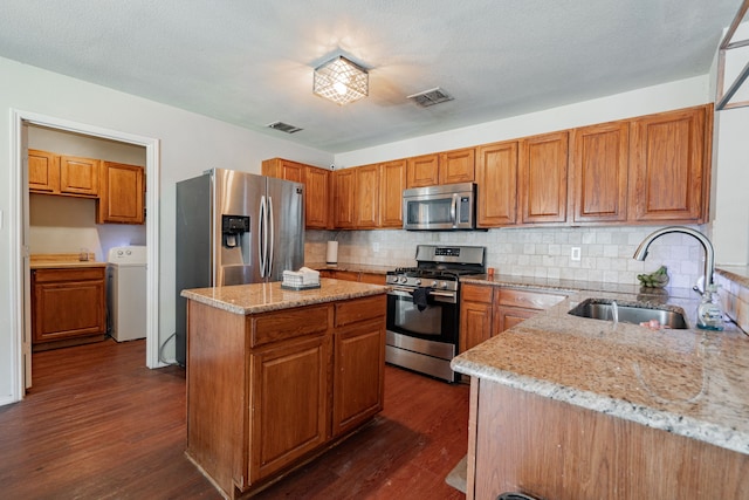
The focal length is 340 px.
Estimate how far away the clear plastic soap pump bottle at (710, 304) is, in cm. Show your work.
Opposite edges: (712, 283), (711, 330)
Real span ≈ 16.1 cm
Apparent span = √((712 - 711)² + (330 - 283)²) = 47 px
Distance = focal length × real span / apparent span = 340 × 16.1 / 47 = 116.5 cm
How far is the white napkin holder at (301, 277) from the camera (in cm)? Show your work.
Opposite edges: (282, 279), (320, 279)
Real span ≈ 23.3 cm
Apparent span = 320 - 282 = 38 px
Distance = focal length × real span / apparent span = 340 × 23.3 / 38 = 208.5 cm
